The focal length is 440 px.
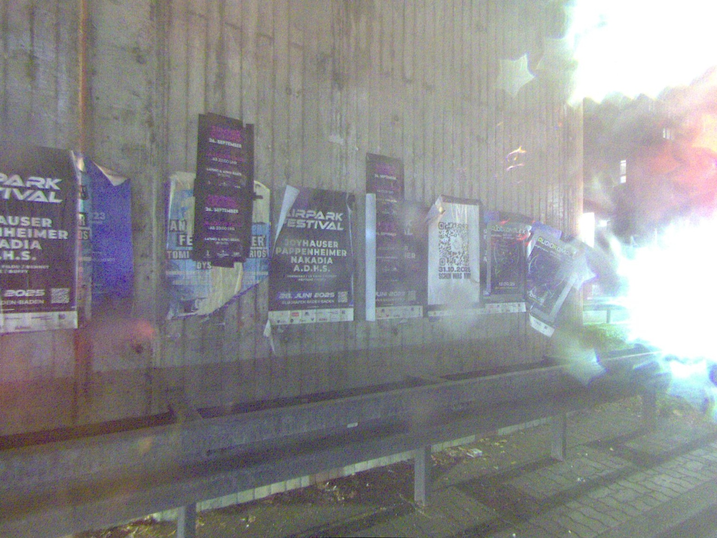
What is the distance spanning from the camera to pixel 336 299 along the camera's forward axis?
2.93 metres

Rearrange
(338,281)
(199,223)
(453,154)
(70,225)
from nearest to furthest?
(70,225) → (199,223) → (338,281) → (453,154)

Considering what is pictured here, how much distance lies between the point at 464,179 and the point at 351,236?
1165 mm

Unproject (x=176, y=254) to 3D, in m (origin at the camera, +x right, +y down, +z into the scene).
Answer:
(-0.99, -0.07, 2.42)

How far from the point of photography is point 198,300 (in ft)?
8.14

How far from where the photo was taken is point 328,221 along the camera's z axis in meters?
2.93

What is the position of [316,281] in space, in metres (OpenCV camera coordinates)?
(-0.27, 0.08, 2.86)

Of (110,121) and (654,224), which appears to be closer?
(110,121)

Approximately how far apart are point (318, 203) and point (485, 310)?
5.66ft

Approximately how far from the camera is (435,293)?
341cm

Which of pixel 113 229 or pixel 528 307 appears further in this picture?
pixel 528 307

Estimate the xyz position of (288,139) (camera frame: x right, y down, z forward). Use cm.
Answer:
(-44, -78, 277)

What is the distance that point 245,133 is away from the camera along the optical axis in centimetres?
261

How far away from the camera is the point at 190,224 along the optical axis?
2.47 metres

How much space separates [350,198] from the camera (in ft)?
9.89

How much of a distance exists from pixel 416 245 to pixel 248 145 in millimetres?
1379

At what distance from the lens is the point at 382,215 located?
312 centimetres

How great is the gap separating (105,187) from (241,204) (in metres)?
0.69

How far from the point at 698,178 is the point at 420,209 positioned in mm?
61980

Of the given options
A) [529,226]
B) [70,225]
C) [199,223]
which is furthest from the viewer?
[529,226]

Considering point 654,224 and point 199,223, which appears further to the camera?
point 654,224

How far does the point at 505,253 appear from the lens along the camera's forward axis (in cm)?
382

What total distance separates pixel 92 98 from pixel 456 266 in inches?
102
